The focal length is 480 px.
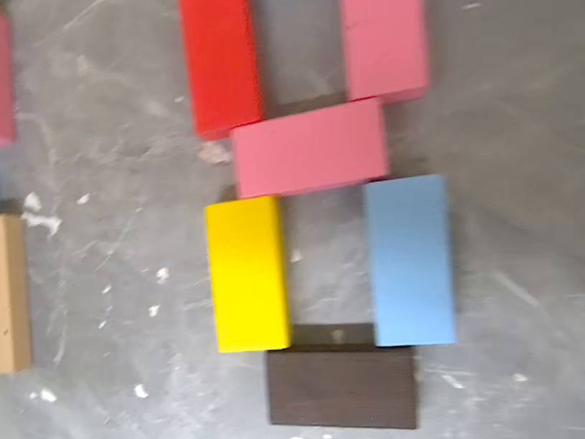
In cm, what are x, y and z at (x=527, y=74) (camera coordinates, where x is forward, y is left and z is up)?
(20.6, -8.7, 5.0)

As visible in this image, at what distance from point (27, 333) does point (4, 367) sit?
0.019 metres

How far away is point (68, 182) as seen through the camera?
233mm

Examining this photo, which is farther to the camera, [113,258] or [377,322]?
[113,258]

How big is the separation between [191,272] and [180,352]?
3.6cm

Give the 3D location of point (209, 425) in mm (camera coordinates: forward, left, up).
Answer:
(216, 39, -90)

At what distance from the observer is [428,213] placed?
193 mm

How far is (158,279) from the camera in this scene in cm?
22.3

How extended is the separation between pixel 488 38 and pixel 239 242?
12.1 cm

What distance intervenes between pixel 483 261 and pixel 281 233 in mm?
81

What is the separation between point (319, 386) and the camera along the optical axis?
0.196 m

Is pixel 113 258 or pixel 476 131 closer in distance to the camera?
pixel 476 131

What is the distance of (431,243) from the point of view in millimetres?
193

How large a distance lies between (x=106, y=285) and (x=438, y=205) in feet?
0.500

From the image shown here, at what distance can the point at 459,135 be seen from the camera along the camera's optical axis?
20.8 centimetres

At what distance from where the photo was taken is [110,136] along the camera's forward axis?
0.231m

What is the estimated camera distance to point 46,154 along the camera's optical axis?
236 millimetres

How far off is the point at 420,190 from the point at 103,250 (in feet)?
0.479

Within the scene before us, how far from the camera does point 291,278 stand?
8.44 inches

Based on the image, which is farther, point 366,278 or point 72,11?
point 72,11

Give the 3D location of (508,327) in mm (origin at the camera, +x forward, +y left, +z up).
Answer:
(201, -82, -40)
